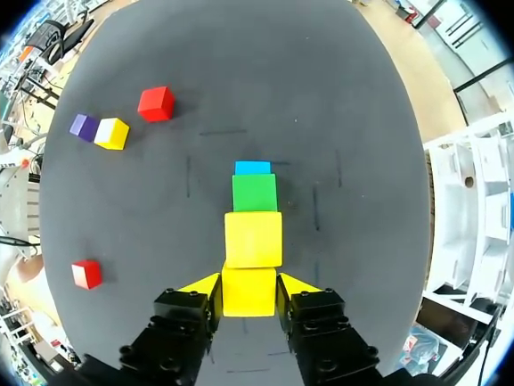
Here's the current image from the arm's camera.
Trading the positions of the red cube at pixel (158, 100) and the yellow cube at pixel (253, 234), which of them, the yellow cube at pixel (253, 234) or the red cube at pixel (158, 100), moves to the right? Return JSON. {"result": "the red cube"}
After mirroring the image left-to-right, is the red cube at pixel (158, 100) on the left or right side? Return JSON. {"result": "right"}
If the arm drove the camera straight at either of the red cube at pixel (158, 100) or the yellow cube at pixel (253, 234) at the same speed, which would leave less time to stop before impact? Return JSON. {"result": "the yellow cube"}
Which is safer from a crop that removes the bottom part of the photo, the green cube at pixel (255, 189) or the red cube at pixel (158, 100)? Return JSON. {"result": "the red cube"}
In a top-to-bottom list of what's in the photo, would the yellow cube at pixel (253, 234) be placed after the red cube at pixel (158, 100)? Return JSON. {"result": "yes"}
